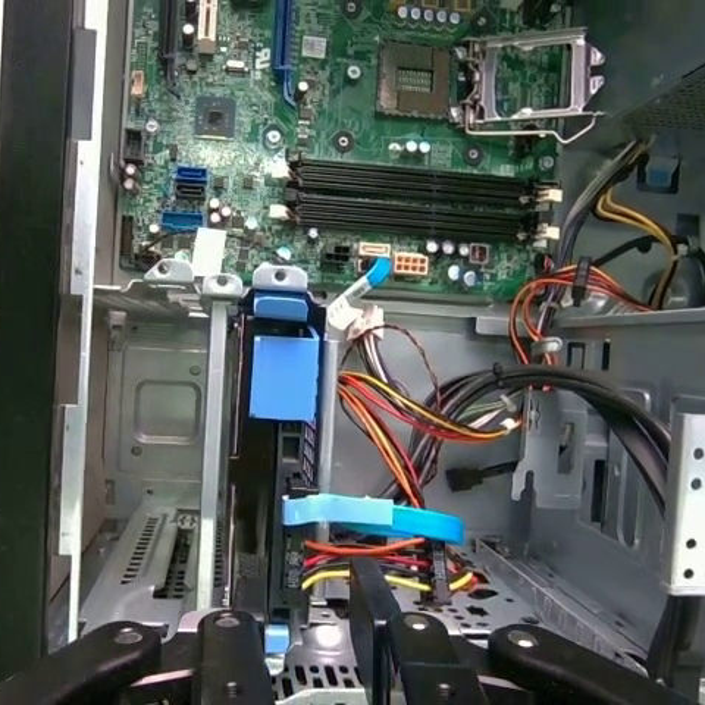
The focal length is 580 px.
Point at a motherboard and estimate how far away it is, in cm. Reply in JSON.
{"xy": [295, 135], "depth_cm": 32.2}
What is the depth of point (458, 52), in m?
0.326
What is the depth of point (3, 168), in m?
0.158
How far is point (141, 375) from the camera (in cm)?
33.3
